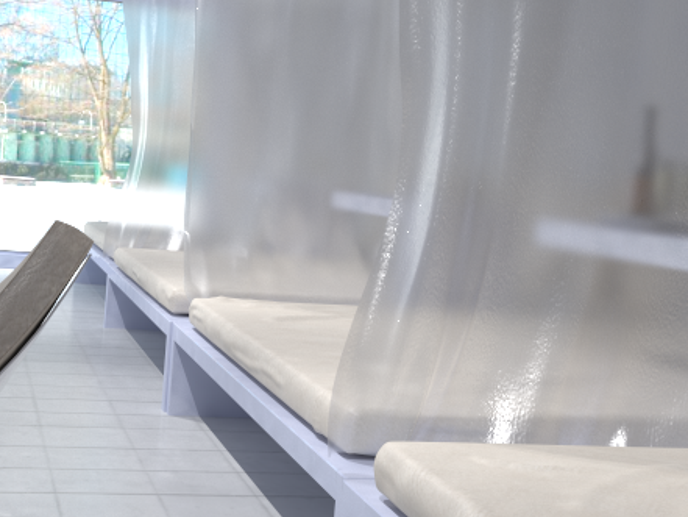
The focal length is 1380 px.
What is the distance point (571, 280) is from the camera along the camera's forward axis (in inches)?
98.6

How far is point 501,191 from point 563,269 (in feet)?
0.60

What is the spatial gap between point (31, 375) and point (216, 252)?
101cm

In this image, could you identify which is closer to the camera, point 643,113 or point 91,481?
point 643,113

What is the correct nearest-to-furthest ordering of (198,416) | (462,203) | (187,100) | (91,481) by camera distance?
(462,203), (91,481), (198,416), (187,100)

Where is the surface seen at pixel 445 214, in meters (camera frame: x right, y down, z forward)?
(0.18, -0.08, 2.42)

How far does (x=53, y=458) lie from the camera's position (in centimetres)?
378

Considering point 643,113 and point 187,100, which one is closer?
point 643,113

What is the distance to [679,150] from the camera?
2.58 meters

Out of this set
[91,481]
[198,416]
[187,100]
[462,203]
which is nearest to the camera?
[462,203]

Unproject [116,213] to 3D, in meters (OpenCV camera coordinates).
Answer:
(-1.11, -0.22, 6.74)

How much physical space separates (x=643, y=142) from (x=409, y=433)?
0.69m

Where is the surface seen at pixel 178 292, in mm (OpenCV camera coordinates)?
(-561, 116, 4703)

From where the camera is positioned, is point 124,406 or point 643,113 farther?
point 124,406

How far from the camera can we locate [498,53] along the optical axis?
2.48 meters

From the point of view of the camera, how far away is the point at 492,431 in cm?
248

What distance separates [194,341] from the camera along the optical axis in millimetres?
4133

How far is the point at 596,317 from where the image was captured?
2526 millimetres

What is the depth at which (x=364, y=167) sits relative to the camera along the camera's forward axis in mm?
4719

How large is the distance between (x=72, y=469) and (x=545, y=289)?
5.44ft

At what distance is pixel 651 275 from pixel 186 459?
1.73m

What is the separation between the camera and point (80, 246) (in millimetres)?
1500

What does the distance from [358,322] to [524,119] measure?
47 cm
